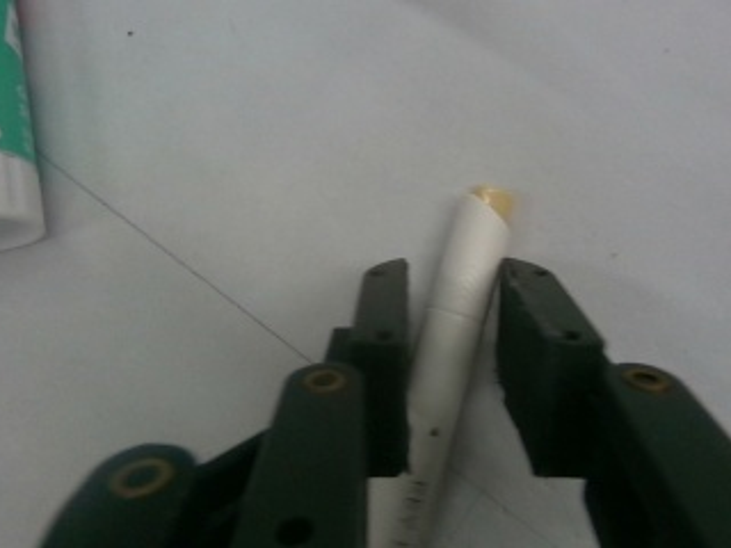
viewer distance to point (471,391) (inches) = 4.2
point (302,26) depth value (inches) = 5.0
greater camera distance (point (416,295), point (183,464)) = point (416,295)
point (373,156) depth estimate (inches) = 4.7
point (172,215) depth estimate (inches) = 4.8
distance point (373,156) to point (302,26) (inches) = 1.5
